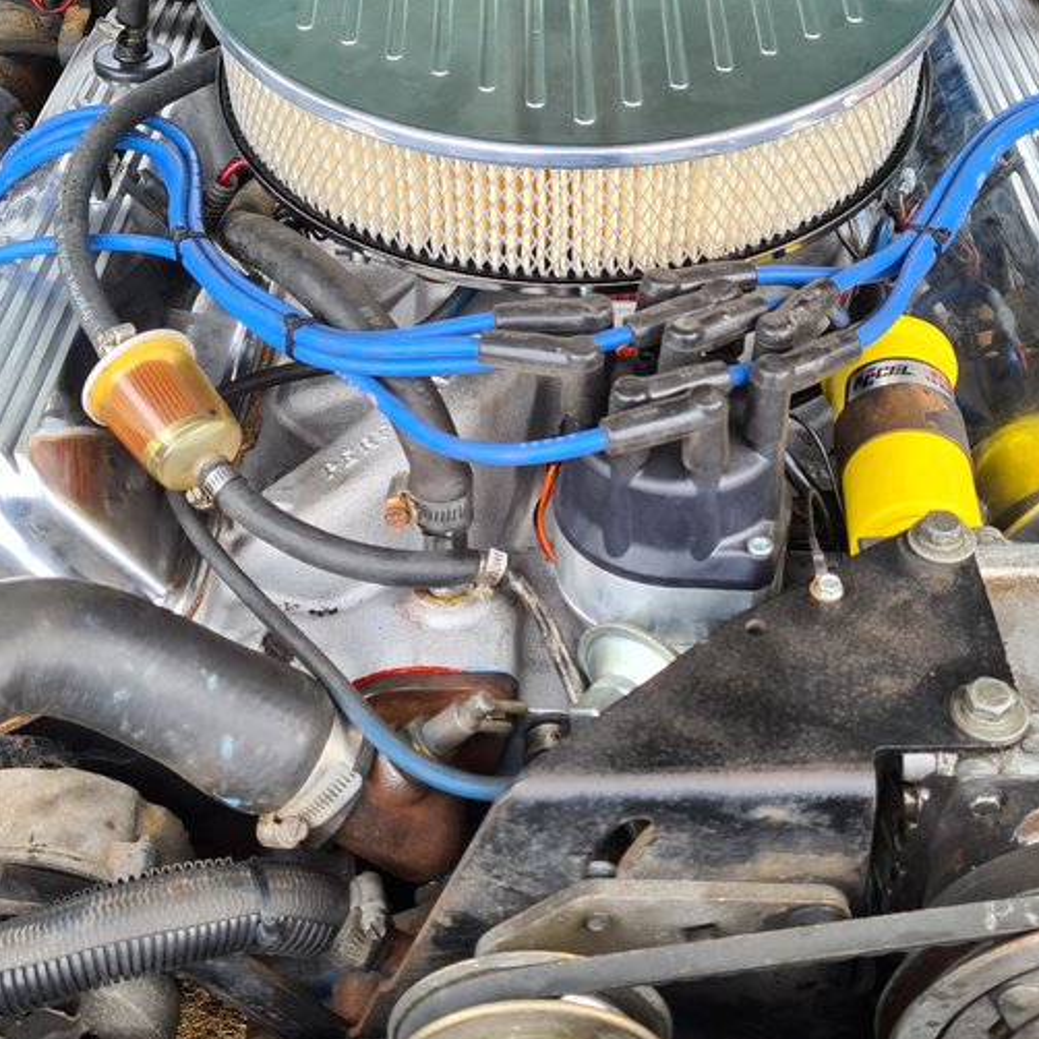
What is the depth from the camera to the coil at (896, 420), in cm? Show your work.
Opposite edges: (901, 316), (935, 515)
Real size across the view: about 8.9 cm
Apparent size = sqrt((935 - 901)^2 + (515 - 316)^2) = 202 px
Focal length: about 1590 px
Depth = focal length * real size / apparent size = 1590 * 8.9 / 202 = 70.1 cm
